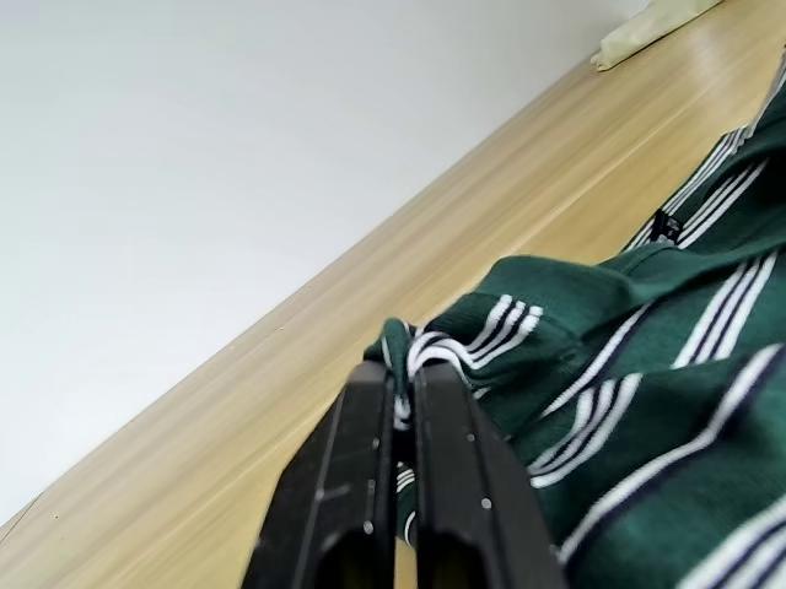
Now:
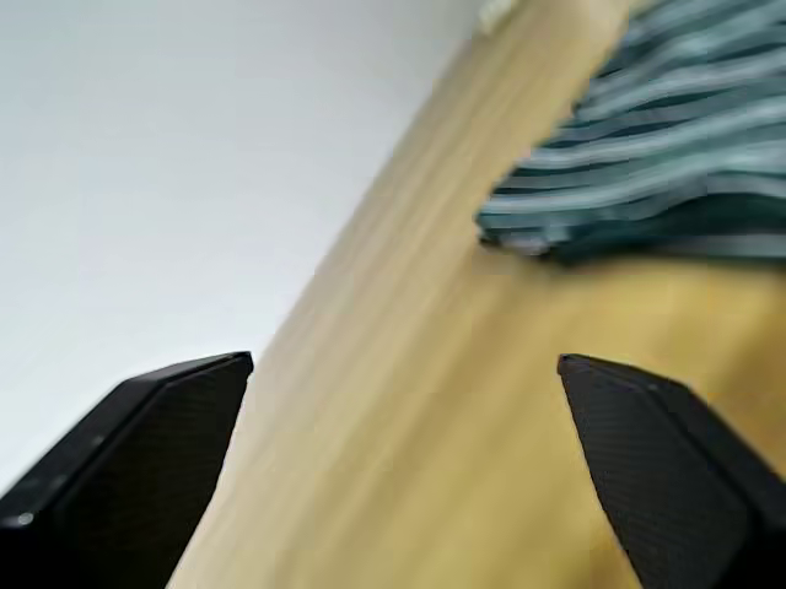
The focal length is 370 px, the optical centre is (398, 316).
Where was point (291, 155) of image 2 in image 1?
[349, 150]
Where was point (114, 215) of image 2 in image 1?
[113, 145]
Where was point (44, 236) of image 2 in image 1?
[21, 140]
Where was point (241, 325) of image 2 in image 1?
[215, 321]
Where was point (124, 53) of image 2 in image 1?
out of view
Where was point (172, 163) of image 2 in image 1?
[206, 110]
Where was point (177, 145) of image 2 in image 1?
[220, 91]
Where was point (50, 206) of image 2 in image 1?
[41, 109]
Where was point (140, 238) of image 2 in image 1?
[133, 182]
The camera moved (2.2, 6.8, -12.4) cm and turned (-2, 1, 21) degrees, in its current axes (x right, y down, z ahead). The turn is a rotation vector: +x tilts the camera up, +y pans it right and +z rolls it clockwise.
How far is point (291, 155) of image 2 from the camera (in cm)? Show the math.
Same point in image 1: (349, 150)
Lens distortion: small
Without the rotation = (349, 150) rotated by (2, -1, -21) degrees = (282, 164)
Disparity in x = 282 - 291 = -9 px, too small to triangulate
Depth ≈ 66.1 cm
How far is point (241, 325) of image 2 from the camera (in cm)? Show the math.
Same point in image 1: (215, 321)
Lens distortion: small
Without the rotation = (215, 321) rotated by (2, -1, -21) degrees = (219, 375)
Disparity in y = 375 - 325 = 50 px
Pixels from centre = 375 - 316 = 59 px
Depth = (focal length × move down - pixels from centre × move ahead) / disparity = (370 × 6.8 - 59 × (-12.4)) / 50 = (2516 - (-731.6)) / 50 = 3247.6 / 50 = 65.0 cm
